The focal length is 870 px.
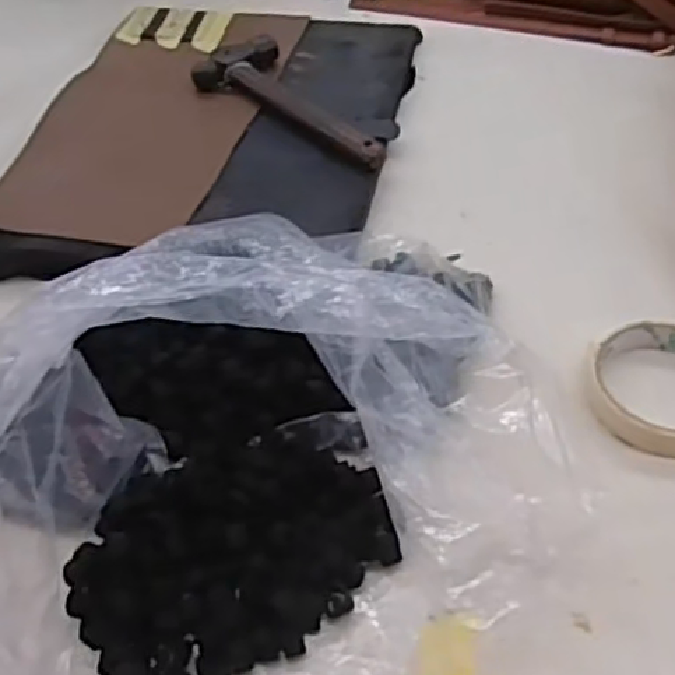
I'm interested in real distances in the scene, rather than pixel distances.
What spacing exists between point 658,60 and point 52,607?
0.656m

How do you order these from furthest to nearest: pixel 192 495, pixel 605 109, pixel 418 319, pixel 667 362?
pixel 605 109 > pixel 667 362 > pixel 192 495 > pixel 418 319

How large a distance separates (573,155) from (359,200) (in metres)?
0.201

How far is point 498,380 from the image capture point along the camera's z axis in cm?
36.7

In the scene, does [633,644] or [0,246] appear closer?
[633,644]

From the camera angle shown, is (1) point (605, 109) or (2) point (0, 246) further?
(1) point (605, 109)

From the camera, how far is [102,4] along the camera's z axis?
0.849 metres

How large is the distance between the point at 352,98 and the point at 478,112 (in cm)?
11.6

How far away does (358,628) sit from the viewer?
1.324 ft

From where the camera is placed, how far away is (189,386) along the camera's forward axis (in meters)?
0.462

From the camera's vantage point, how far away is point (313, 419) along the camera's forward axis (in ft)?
1.519

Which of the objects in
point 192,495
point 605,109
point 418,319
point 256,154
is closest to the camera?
point 418,319

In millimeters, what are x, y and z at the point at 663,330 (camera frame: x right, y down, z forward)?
(195, -5, 516)

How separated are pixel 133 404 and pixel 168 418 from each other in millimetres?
19

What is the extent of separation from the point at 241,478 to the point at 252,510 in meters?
0.017

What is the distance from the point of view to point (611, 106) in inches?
27.90

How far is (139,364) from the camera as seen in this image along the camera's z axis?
467mm

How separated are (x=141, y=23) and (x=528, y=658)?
2.104 ft

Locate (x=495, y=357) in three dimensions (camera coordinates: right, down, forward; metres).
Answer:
(0.067, 0.008, 0.370)

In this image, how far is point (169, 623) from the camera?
1.303 ft

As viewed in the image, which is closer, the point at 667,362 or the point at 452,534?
the point at 452,534

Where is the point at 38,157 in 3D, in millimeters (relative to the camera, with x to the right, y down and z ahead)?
(-226, -137, 651)

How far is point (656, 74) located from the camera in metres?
0.740
